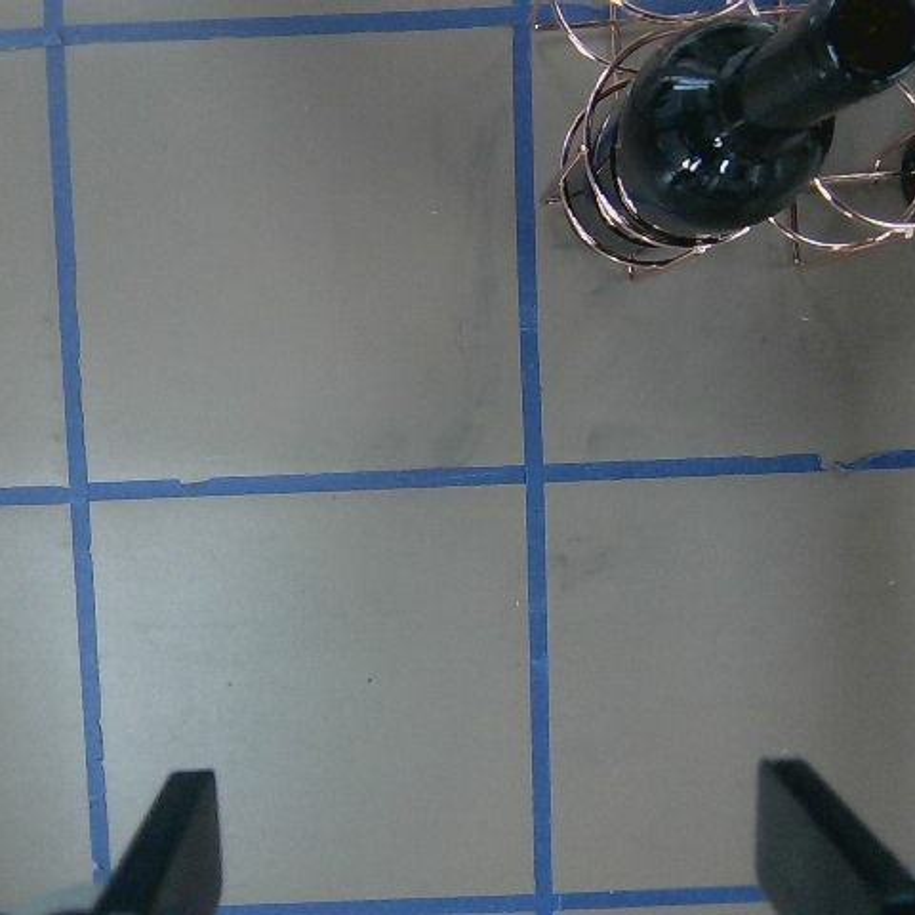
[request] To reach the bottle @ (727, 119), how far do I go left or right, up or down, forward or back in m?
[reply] Right: 0.085 metres / up: 0.154 metres / forward: 0.131 metres
